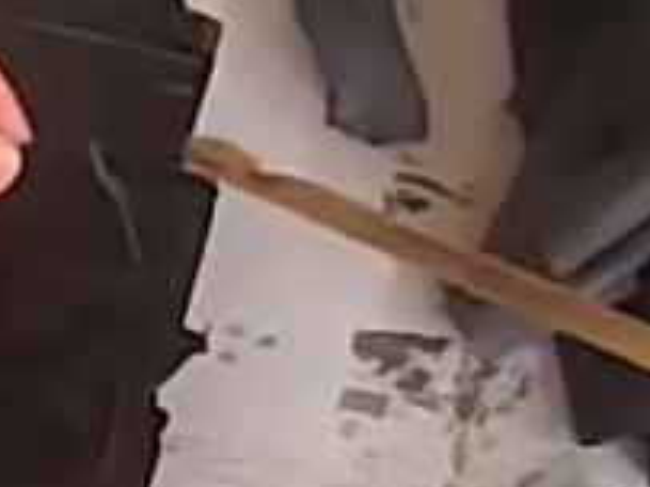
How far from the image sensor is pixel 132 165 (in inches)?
22.88

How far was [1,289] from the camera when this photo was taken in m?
0.557

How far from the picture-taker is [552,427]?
2.110 ft

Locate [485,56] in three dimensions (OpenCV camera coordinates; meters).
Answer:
(0.051, -0.060, 0.644)

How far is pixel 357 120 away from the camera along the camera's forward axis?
614mm

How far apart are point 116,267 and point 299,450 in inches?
3.96

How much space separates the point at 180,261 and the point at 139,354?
3.2cm

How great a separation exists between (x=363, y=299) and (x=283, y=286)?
26 millimetres

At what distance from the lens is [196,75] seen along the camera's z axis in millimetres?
599

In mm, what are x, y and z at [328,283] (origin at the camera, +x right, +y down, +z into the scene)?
(1, 13, 629)

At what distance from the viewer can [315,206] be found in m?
0.509

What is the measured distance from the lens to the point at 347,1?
609 millimetres

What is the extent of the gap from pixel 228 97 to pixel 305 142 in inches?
1.14

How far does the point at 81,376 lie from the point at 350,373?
10.2 centimetres

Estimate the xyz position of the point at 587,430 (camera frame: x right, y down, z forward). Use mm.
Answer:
(84, 61, 642)

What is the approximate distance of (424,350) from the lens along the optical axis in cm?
63.4

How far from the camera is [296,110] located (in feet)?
2.085

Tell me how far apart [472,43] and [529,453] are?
13.4 cm
